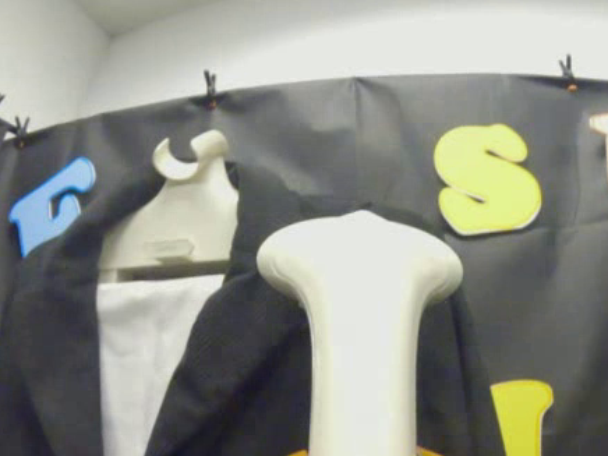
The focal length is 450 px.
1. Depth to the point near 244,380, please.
The point near 244,380 sits about 10.1 inches away.
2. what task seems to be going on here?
it looks like a robot is handling some black and white fabric, though the exact task isn't clear.
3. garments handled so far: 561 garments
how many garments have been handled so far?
561 garments
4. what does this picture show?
a smooth white gripper-like part and a cream hook-shaped piece sit in front of a black cloth backdrop decorated with colorful letter cutouts and held up by small black clips.
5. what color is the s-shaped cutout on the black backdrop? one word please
yellow
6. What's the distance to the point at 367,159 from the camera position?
Roughly 33.3 inches from the viewpoint.
